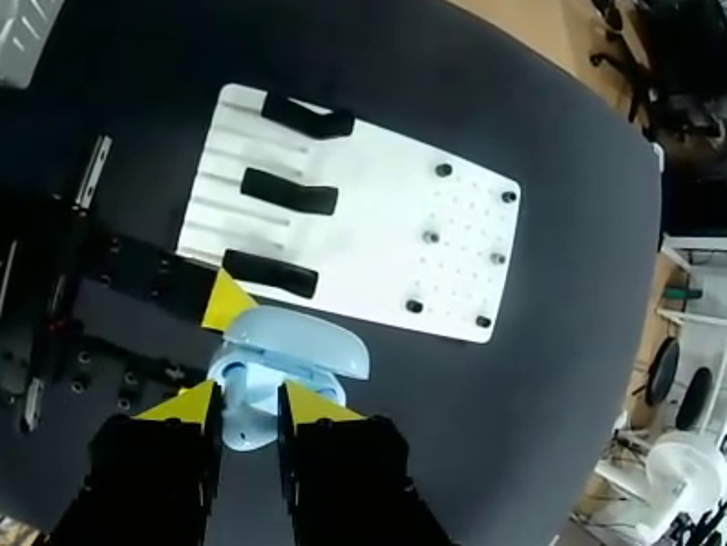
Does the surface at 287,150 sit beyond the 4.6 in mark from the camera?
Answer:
yes
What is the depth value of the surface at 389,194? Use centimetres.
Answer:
about 32.0 cm
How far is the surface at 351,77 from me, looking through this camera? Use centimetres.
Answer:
about 30.6 cm
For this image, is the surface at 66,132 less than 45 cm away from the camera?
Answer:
yes
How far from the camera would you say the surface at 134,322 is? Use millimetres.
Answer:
about 264 mm
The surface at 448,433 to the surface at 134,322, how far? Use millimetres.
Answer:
about 318 mm
